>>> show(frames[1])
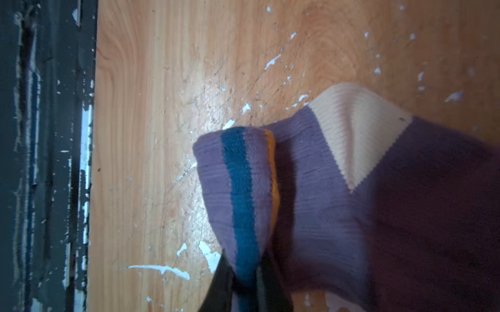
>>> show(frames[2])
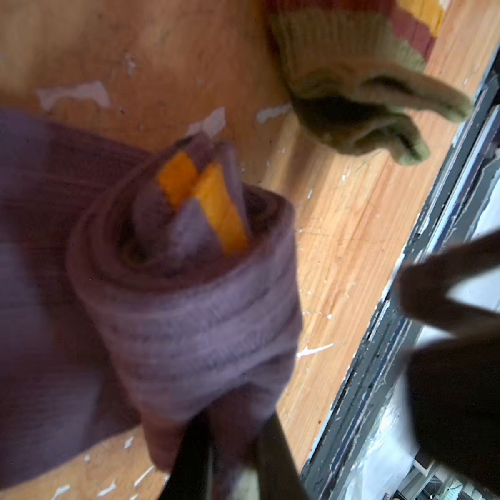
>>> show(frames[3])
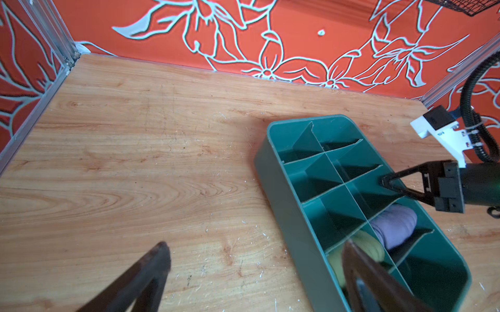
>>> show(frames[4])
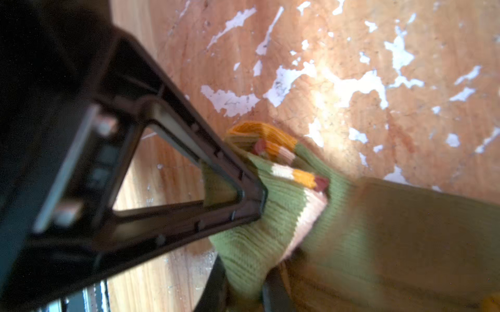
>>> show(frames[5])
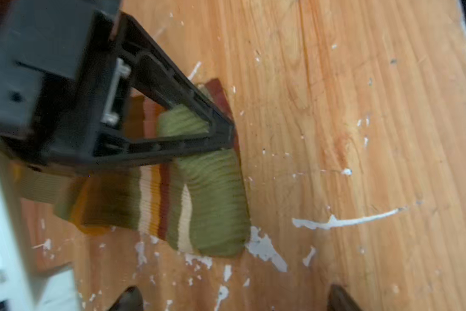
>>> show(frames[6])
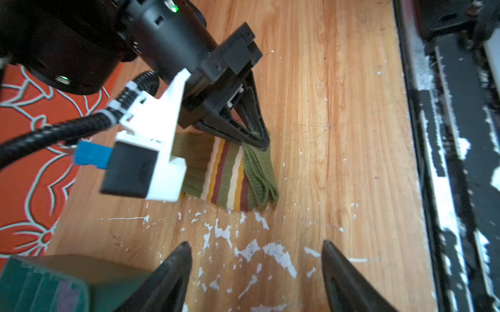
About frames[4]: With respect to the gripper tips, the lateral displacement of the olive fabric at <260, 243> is 0.3 in right.
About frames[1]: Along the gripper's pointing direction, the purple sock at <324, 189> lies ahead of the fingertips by 0.6 in.
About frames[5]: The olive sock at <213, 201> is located 2.5 in from the end effector's fingertips.
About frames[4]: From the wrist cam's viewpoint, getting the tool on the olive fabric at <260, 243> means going up.
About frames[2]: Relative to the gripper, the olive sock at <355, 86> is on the right.
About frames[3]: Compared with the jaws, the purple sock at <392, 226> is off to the right.
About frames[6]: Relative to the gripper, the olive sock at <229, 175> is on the left.
